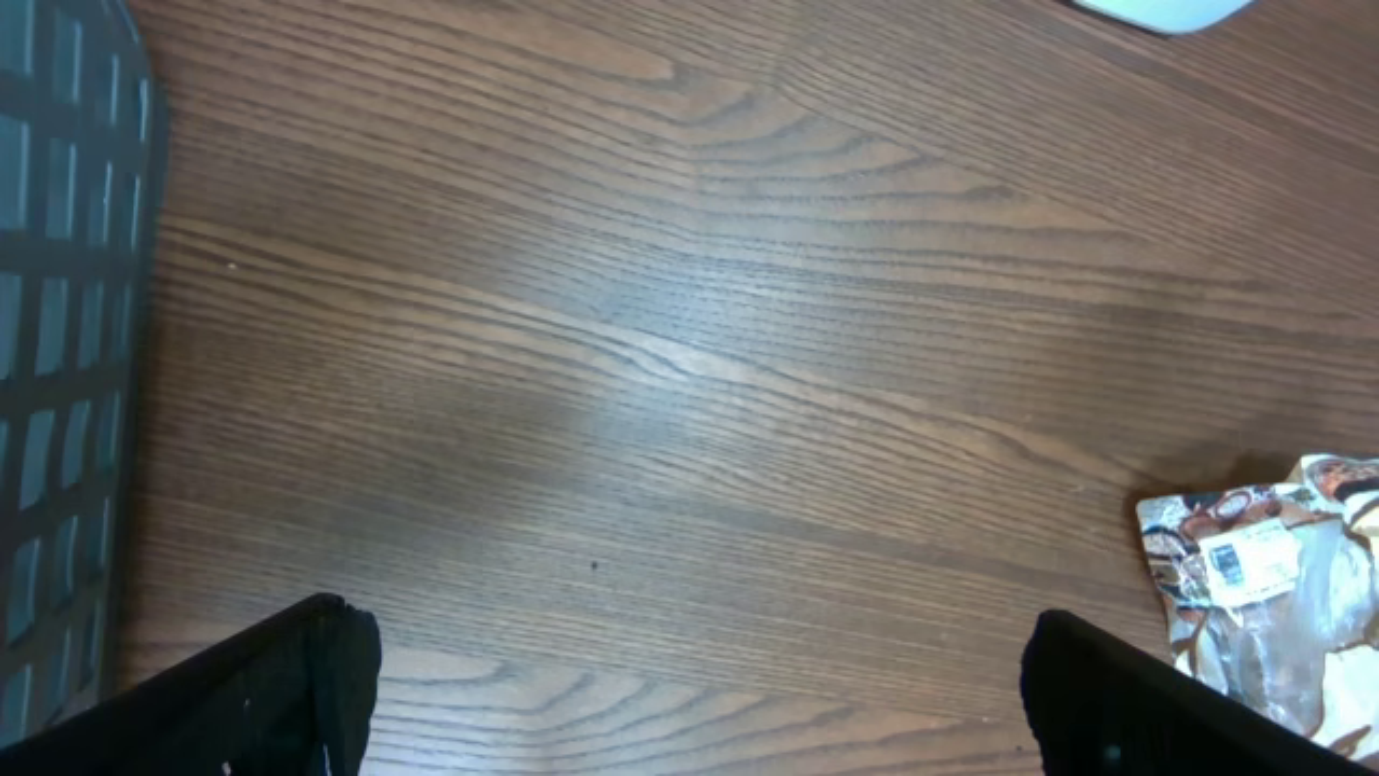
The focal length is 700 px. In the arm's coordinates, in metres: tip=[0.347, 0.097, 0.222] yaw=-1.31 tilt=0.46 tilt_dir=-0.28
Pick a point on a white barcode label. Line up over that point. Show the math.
White barcode label: pixel (1246, 552)
Where the gripper would land: (567, 428)
Error right in the image ~ 0.361 m
Error up in the image ~ -0.070 m
Image right, in the arm's axes = (cos(yaw), sin(yaw)) = (cos(-1.31), sin(-1.31)) = (0.258, -0.966)
Image up, in the arm's axes = (-sin(yaw), cos(yaw)) = (0.966, 0.258)
Move = error right * image right + error up * image up = 0.361 * (0.258, -0.966) + (-0.070) * (0.966, 0.258) = (0.026, -0.367) m
Target = tip + move = (0.347, 0.097) + (0.026, -0.367) = (0.373, -0.270) m
Length of the move = sqrt(0.026**2 + (-0.367)**2) = 0.368 m
Lined up already (within 0.02 m)? 0.368 >= 0.02, so no
